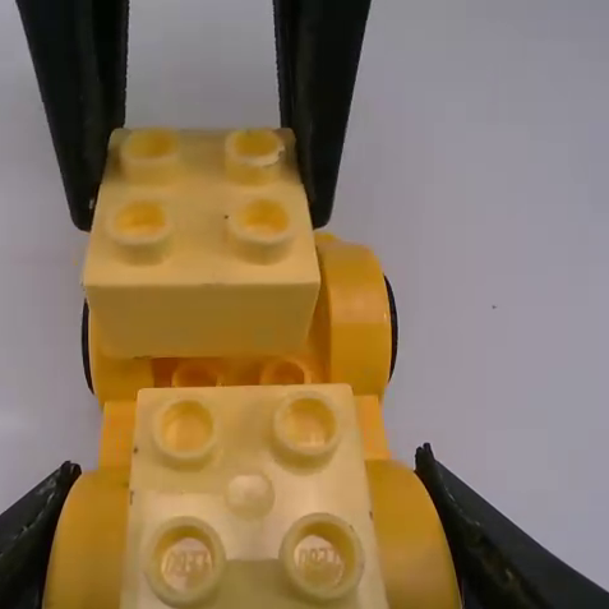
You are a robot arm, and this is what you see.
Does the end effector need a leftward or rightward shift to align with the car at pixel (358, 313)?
The car at pixel (358, 313)? right.
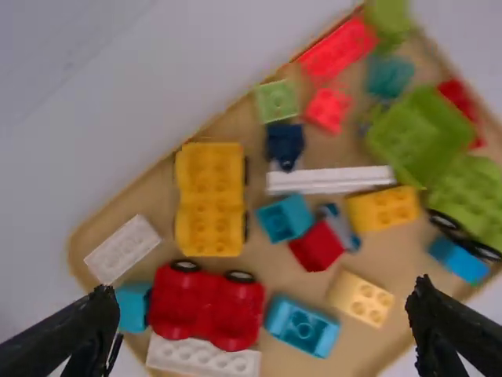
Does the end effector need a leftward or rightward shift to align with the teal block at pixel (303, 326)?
The teal block at pixel (303, 326)? right.
